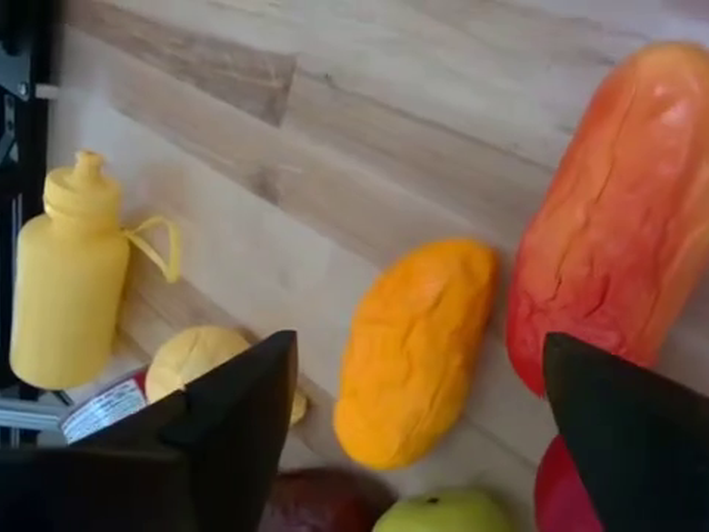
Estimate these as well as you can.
**Question:** If someone pokes the right side of the long red-orange fruit at 625,222 from the camera's perspective, does it slide closer or farther with respect to the orange mango?
Options: closer | farther
**Answer:** closer

**Question:** After trading the spots of the orange mango and the long red-orange fruit at 625,222, which way would the orange mango have moved in the picture, left or right?
Options: right | left
**Answer:** right

